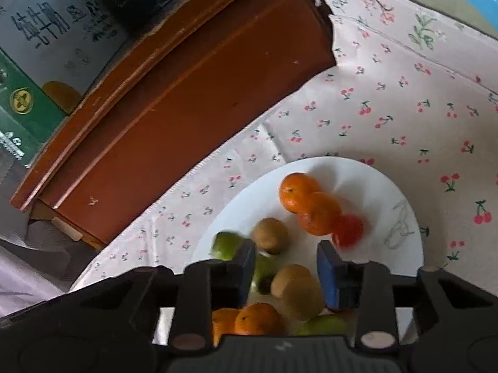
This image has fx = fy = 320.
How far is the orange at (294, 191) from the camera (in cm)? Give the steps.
True size ≈ 3.2 cm
Edge pixels: (282, 204), (310, 176)
Size in the image = √((310 - 282)² + (204 - 176)²) = 40 px
Distance = focal length · true size / size in the image = 320 · 3.2 / 40 = 25.6 cm
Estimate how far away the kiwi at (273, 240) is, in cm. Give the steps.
True size ≈ 2.9 cm
Edge pixels: (261, 220), (281, 252)
Size in the image = √((281 - 261)² + (252 - 220)²) = 38 px
Distance = focal length · true size / size in the image = 320 · 2.9 / 38 = 24.4 cm
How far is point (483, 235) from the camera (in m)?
0.17
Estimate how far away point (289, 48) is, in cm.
34.5
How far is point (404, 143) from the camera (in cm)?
25.4
